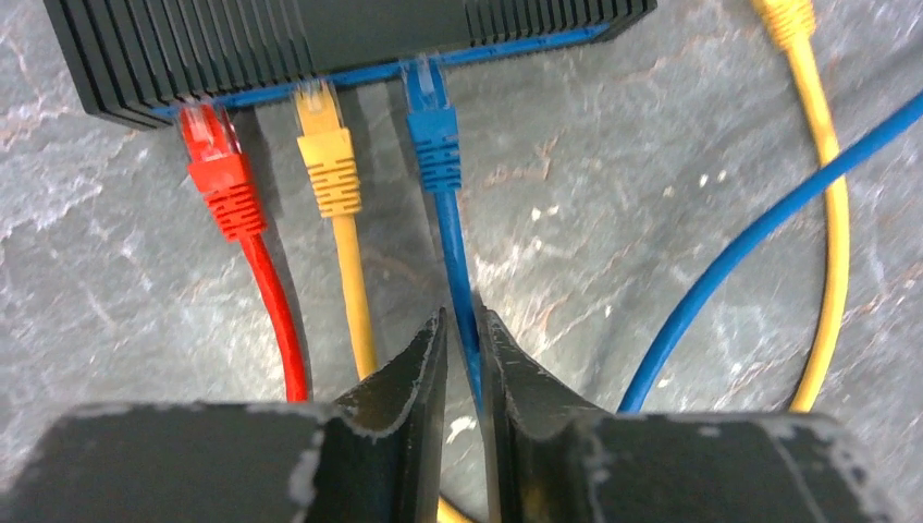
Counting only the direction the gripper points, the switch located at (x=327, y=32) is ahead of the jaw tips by 2.9 cm.
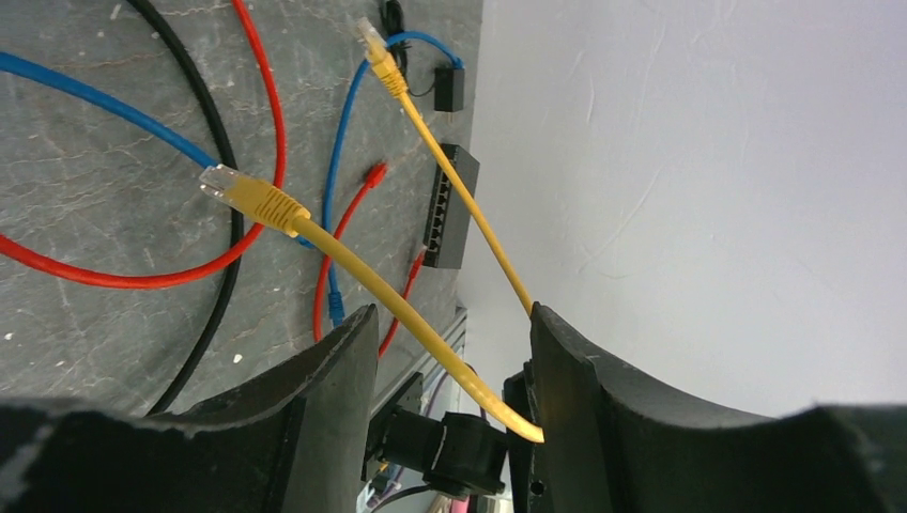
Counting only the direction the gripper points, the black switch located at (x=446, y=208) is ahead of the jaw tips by 34.3 cm.
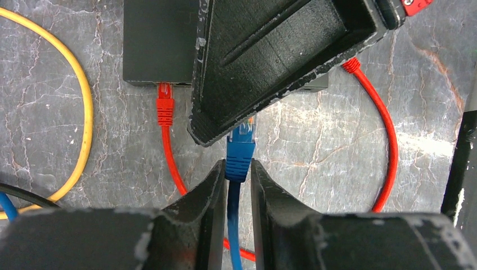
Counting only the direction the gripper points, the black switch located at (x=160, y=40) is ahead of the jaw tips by 9.0 cm.
